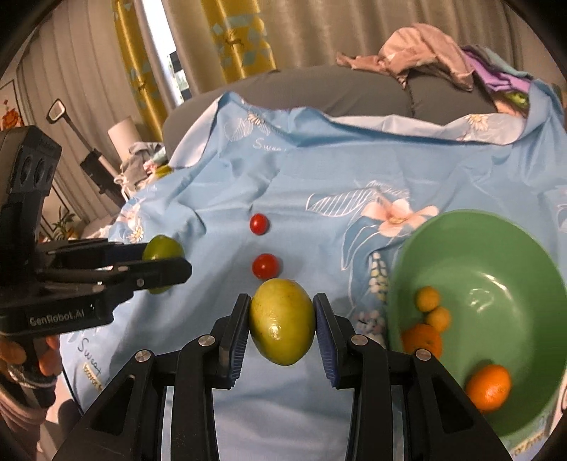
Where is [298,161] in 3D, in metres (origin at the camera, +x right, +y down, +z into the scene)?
(0.034, -0.172, 0.440)

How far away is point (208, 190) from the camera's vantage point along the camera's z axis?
0.437 metres

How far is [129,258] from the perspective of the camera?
13.6cm

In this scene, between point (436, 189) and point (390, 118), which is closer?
point (436, 189)

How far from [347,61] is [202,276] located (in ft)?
1.994

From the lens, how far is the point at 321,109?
0.451 meters

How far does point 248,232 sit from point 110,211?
1.875 meters

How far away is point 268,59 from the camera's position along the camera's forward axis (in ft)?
2.383

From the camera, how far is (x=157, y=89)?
0.783m

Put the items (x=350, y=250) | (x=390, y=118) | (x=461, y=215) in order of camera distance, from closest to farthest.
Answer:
(x=461, y=215) < (x=350, y=250) < (x=390, y=118)

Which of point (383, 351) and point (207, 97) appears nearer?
point (383, 351)

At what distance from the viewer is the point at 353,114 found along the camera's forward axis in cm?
44.0

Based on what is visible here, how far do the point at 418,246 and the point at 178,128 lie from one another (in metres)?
0.717

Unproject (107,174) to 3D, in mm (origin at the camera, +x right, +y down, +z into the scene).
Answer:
(-1093, -427, 986)

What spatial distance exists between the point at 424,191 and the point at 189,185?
0.496 metres

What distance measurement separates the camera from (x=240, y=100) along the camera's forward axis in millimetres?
466

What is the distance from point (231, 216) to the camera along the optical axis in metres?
0.331
